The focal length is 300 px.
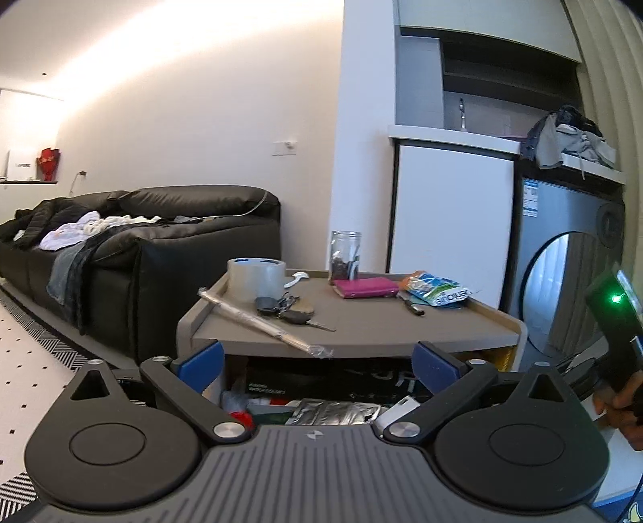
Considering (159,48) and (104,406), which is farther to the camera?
(159,48)

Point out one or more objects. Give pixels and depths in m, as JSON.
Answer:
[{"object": "washing machine", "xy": [571, 273], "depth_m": 0.841}, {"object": "black sofa", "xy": [133, 257], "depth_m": 0.778}, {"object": "table", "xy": [354, 326], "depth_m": 0.359}]

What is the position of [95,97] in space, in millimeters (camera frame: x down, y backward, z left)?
(-1902, -2210, 2461)

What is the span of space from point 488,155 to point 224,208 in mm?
1252

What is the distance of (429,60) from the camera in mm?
1218

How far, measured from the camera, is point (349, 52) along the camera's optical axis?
1101mm

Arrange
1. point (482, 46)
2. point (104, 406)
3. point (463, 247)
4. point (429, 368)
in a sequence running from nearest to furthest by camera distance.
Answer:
1. point (104, 406)
2. point (429, 368)
3. point (463, 247)
4. point (482, 46)

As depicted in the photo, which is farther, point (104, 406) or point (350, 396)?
point (350, 396)

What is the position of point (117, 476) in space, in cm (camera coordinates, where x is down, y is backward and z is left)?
(4.0, -3.7, 3.9)

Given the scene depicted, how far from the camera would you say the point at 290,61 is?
1.633 meters

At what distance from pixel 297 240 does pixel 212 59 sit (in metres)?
1.584

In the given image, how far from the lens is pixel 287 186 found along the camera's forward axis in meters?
1.775

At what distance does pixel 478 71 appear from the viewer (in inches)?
51.05

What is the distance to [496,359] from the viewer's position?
0.369 metres

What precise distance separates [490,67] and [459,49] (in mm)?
240

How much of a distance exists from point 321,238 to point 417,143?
0.882m

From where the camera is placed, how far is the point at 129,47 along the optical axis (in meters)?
1.977

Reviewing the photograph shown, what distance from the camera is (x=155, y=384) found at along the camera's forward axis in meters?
0.077
